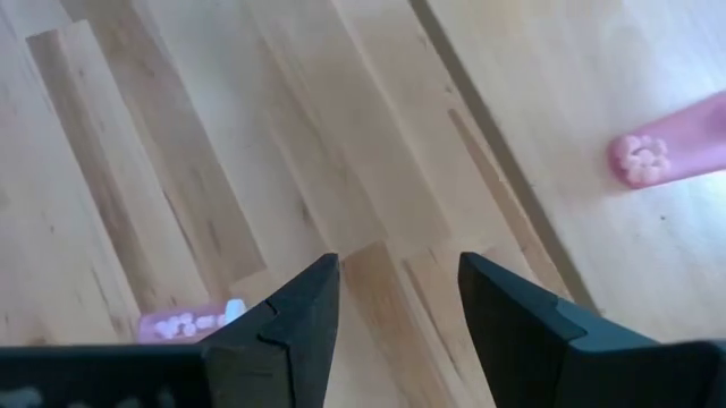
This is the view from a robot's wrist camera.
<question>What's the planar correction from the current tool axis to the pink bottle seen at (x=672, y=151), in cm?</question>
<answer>11.3 centimeters right; 2.4 centimeters up</answer>
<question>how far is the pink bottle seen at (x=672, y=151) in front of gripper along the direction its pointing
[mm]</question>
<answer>52 millimeters</answer>
